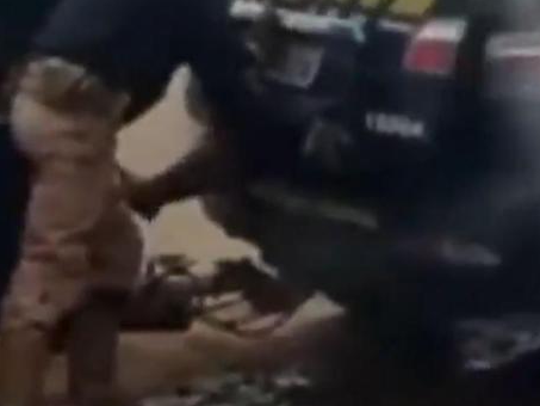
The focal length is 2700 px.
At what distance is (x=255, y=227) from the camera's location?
8411 millimetres

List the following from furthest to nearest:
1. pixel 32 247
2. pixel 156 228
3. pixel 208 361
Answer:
1. pixel 156 228
2. pixel 208 361
3. pixel 32 247

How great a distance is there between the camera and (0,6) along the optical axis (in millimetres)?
7871

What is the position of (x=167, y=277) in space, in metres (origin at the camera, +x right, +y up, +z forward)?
(-0.31, -0.23, 8.29)

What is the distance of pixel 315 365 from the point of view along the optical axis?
8.87 m

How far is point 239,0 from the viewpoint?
28.1 ft

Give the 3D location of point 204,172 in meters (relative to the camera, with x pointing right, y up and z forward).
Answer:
(-0.20, 0.09, 8.44)

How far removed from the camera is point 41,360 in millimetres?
7401

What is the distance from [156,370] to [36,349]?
4.58 ft

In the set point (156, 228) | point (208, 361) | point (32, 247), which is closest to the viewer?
point (32, 247)

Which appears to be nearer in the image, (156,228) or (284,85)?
(284,85)

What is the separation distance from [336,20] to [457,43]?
0.50m

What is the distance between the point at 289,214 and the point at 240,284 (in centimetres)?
58

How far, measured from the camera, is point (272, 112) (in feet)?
26.9

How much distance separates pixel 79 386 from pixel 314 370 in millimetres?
1260

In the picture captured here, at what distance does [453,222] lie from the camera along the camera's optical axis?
25.3 feet

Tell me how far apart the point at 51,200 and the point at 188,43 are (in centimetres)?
59

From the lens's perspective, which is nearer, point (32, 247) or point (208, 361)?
point (32, 247)

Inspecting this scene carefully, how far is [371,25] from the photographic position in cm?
786

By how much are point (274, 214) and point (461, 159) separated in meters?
0.82

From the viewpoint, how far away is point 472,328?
7.98 m

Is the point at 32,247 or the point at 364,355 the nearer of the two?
the point at 32,247

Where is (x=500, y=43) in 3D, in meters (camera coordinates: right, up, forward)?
(0.65, 0.45, 7.61)
